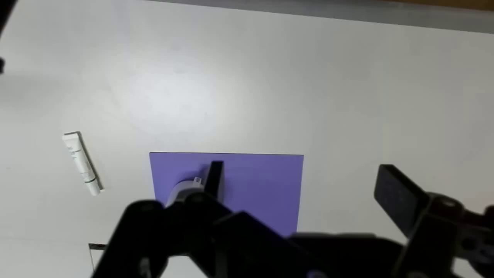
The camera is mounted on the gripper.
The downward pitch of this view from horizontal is 65 deg.
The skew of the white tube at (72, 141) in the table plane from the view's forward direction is 10 deg.
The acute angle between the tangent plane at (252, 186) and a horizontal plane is 0 deg.
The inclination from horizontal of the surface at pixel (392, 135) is 0 deg.
